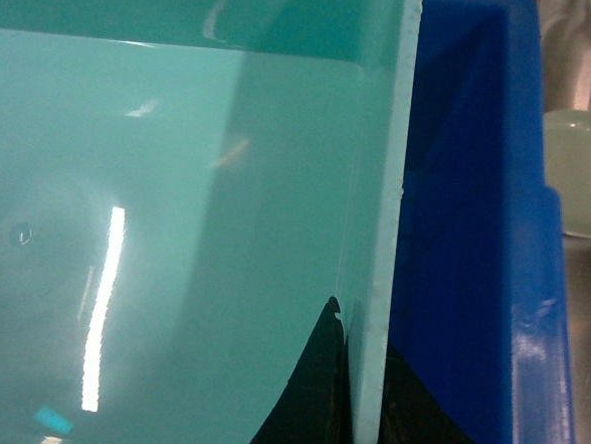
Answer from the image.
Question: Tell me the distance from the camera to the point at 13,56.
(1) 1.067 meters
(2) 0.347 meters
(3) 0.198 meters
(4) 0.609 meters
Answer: (3) 0.198 meters

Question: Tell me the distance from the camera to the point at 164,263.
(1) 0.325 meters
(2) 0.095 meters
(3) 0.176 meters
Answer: (3) 0.176 meters

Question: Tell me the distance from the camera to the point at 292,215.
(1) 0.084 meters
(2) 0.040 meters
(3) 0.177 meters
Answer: (3) 0.177 meters

